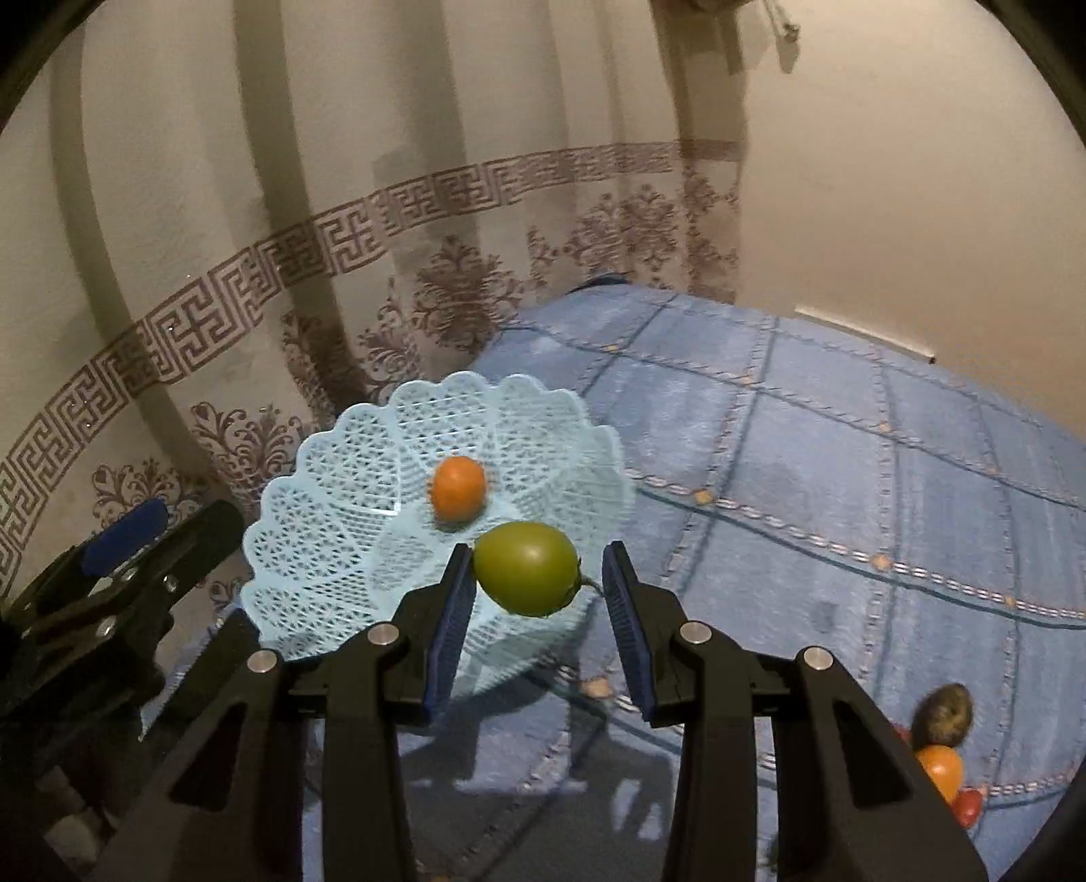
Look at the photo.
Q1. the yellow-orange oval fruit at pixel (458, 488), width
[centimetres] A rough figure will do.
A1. 3 centimetres

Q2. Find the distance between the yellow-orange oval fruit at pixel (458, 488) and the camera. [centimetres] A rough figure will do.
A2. 24 centimetres

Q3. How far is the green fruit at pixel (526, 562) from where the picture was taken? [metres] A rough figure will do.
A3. 0.11 metres

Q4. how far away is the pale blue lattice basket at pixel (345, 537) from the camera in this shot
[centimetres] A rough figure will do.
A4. 25 centimetres

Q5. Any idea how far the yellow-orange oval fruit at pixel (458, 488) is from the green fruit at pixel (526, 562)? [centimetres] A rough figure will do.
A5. 14 centimetres

